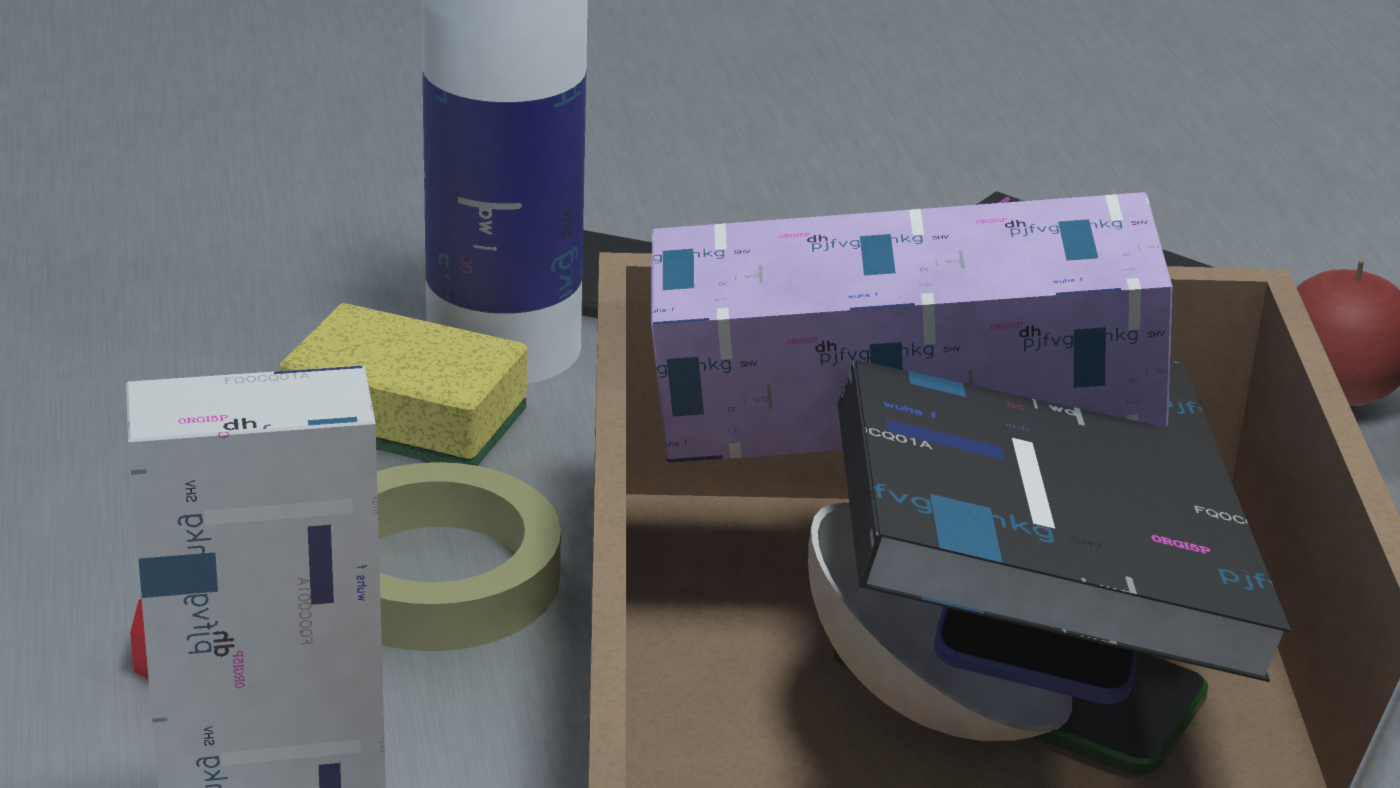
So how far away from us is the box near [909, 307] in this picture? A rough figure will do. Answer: about 1.01 m
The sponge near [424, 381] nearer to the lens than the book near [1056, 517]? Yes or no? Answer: no
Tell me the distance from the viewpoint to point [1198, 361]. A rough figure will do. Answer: about 1.15 m
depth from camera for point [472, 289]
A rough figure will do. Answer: about 1.23 m
